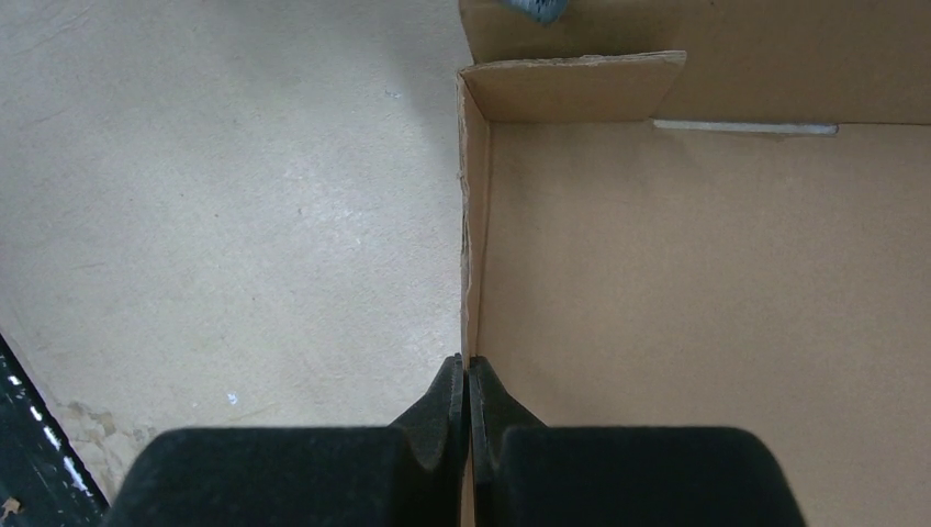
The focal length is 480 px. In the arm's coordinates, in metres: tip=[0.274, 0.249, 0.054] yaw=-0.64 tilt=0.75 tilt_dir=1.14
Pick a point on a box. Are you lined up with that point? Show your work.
Box: pixel (696, 264)
Going straight down, the gripper lands at: (489, 327)
Offset right in the image ≈ 0.077 m
Offset up in the image ≈ 0.026 m
Image right, in the arm's axes = (cos(yaw), sin(yaw)) = (cos(-0.64), sin(-0.64)) = (0.802, -0.597)
Image up, in the arm's axes = (-sin(yaw), cos(yaw)) = (0.597, 0.802)
Move = offset right × image right + offset up × image up = 0.077 × (0.802, -0.597) + 0.026 × (0.597, 0.802) = (0.077, -0.025) m
Target = tip + move = (0.274, 0.249) + (0.077, -0.025) = (0.351, 0.224) m
Distance to move = √(0.077² + (-0.025)²) = 0.081 m
Lined up (within 0.02 m)? 0.081 ≥ 0.02, so no
